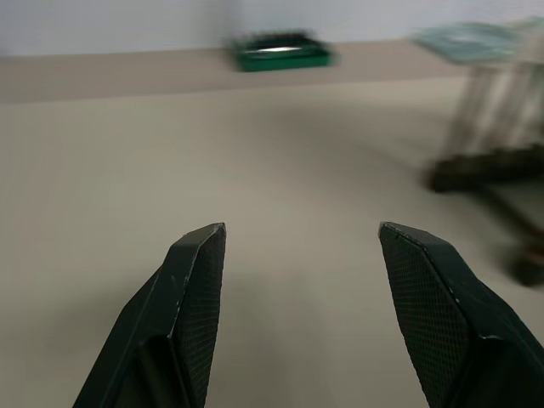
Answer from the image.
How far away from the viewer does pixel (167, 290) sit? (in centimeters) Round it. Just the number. 7
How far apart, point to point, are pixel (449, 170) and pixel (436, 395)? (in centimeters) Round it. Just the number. 24
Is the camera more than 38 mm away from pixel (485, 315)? yes
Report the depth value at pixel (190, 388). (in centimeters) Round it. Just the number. 7
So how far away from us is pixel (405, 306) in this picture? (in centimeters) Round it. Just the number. 9
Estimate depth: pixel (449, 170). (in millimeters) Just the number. 272
